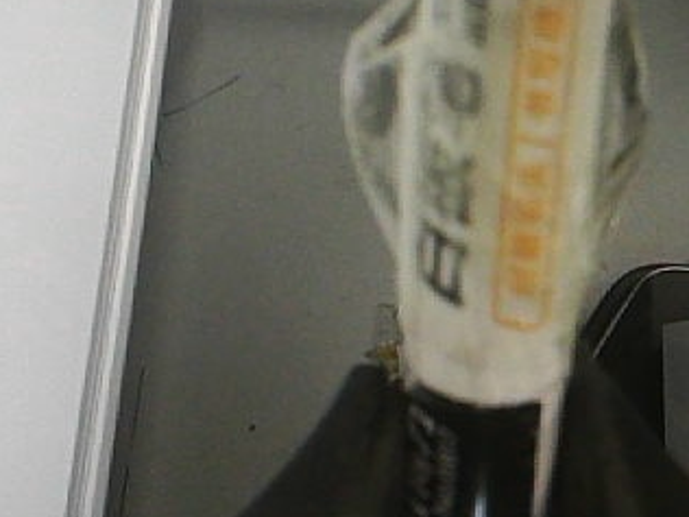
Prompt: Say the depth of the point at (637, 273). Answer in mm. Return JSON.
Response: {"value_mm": 1028}

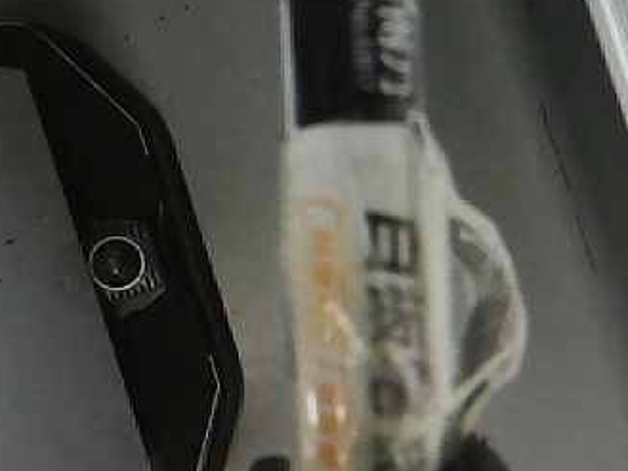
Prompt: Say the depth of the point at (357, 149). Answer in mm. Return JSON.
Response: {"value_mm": 95}

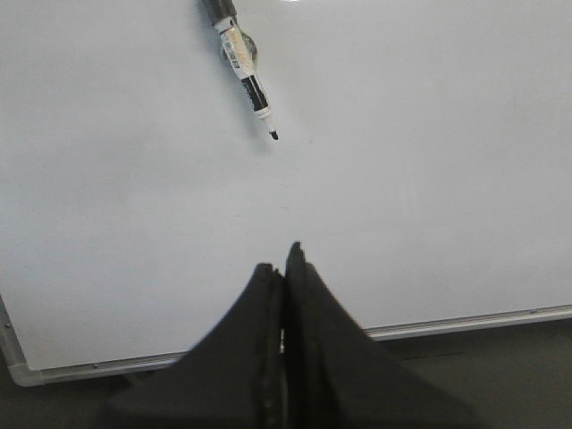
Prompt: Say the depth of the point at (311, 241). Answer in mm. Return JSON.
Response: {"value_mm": 446}

